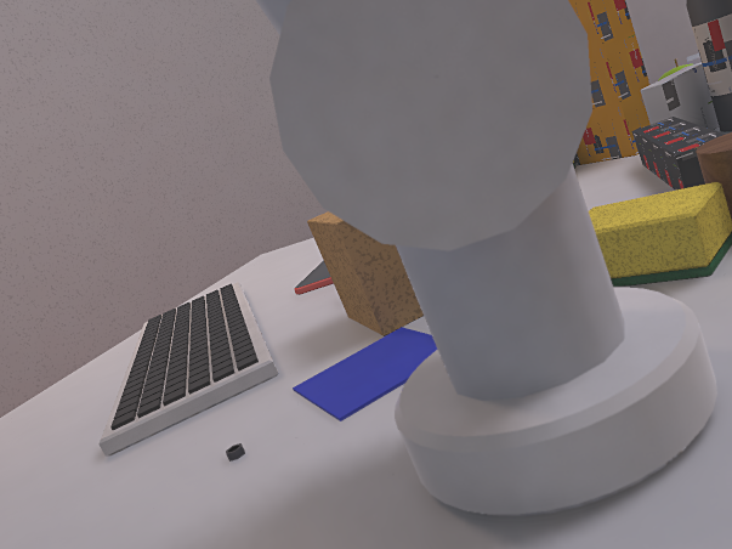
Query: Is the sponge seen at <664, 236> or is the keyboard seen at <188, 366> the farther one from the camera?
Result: the keyboard
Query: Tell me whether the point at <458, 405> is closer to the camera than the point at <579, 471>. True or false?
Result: false
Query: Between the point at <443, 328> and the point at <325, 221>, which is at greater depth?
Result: the point at <325, 221>
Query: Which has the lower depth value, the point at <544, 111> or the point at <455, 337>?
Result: the point at <544, 111>
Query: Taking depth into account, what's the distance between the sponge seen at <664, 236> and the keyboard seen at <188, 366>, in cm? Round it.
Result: approximately 40cm
